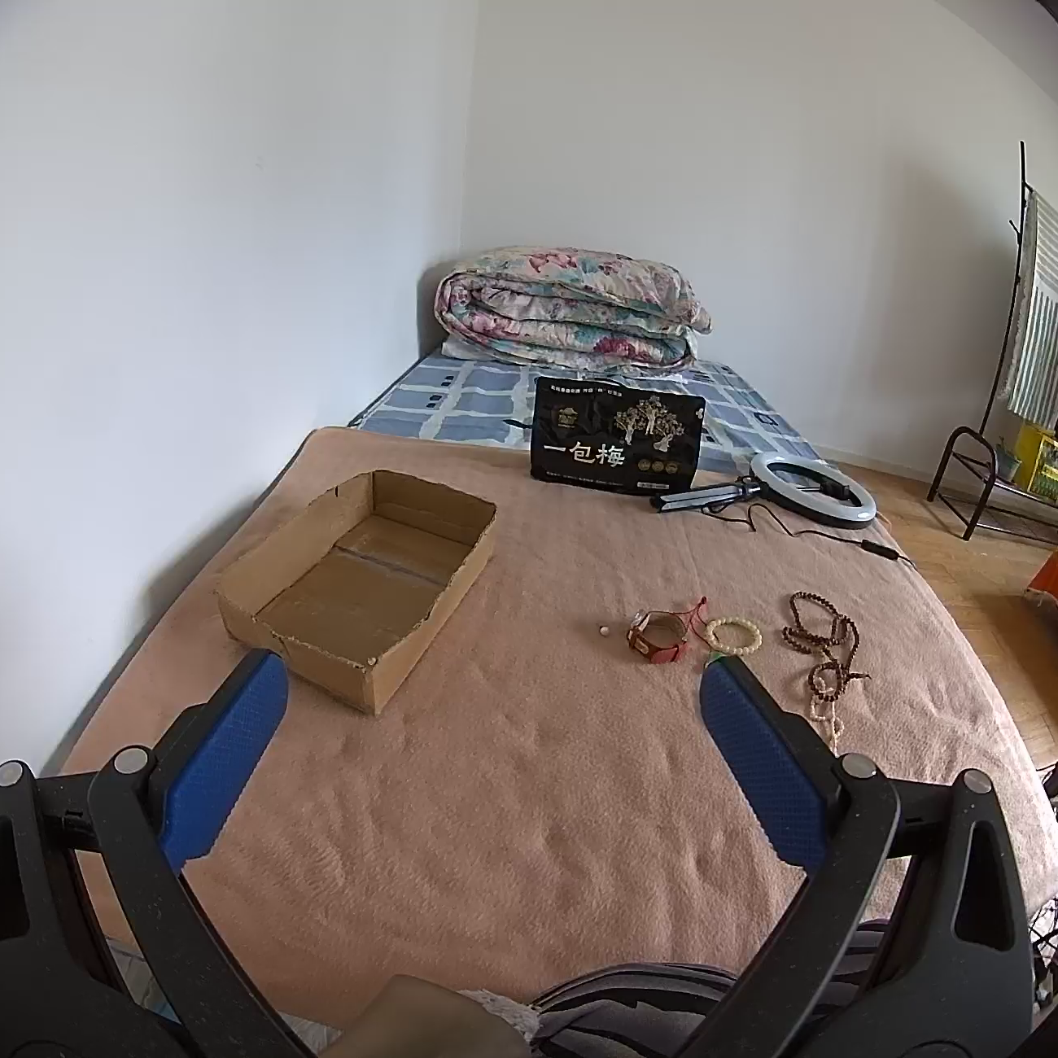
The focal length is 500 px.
Q: After spinning the image half a turn, is the open cardboard box at pixel column 357, row 591 on the right-hand side? Format: JSON
A: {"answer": "yes"}
Q: Hooking the open cardboard box at pixel column 357, row 591 and towing it rightward across the picture would take it which way, away from the centre or toward the centre? Format: JSON
A: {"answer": "toward the centre"}
